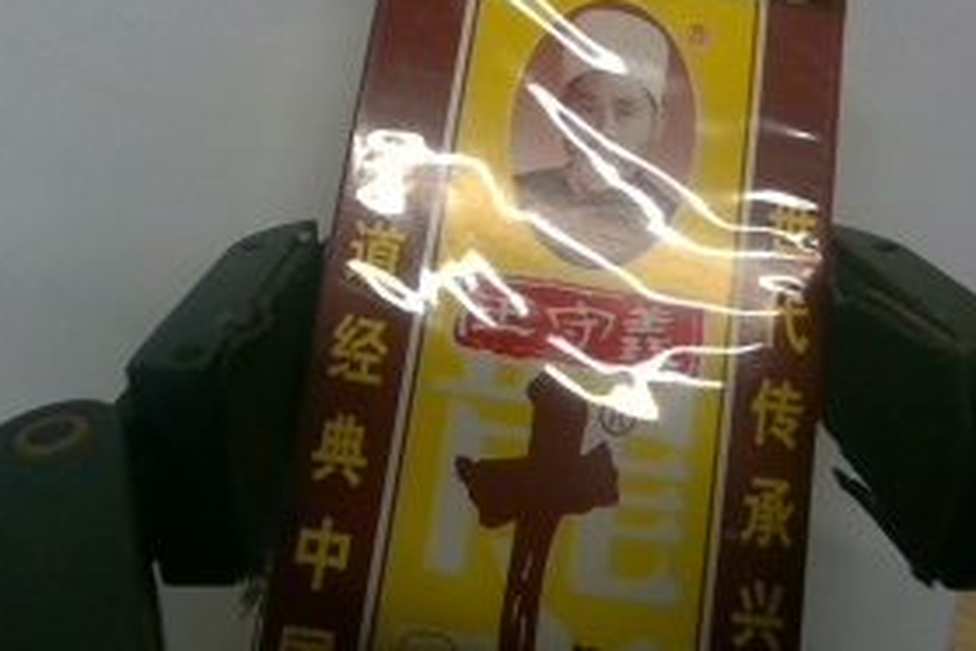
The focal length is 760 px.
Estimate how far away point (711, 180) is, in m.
0.09
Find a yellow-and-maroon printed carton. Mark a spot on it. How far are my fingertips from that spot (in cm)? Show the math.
Where the fingertips would meet: at (551, 288), depth ≈ 11.2 cm
Yellow-and-maroon printed carton: at (550, 467), depth ≈ 7.7 cm
Ahead = object depth − fingertip depth = 7.7 − 11.2 = -3.5 cm
Right of the fingertips ≈ -0.3 cm
Down from the fingertips ≈ 1.6 cm
Distance = √(ahead² + right² + down²) = √((-3.5)² + (-0.3)² + 1.6²) = 3.9 cm
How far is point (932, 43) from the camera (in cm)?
12.3
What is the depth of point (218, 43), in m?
0.11
